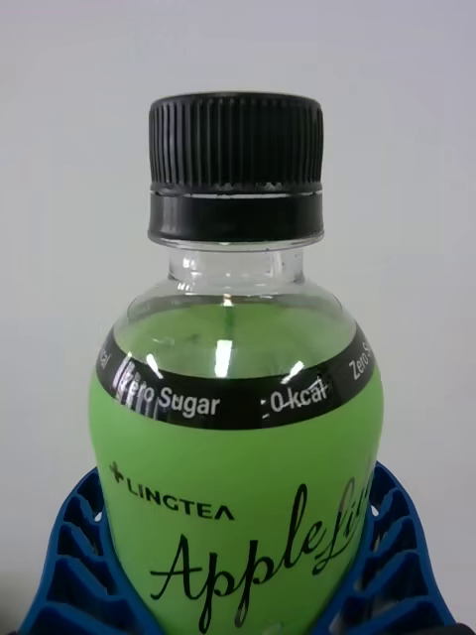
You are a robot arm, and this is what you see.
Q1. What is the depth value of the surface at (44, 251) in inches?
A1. 10.6

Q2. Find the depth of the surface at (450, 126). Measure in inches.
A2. 9.8

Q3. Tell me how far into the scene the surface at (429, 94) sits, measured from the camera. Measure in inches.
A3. 9.8

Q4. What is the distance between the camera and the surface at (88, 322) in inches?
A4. 10.6

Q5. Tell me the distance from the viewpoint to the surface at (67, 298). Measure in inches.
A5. 10.6

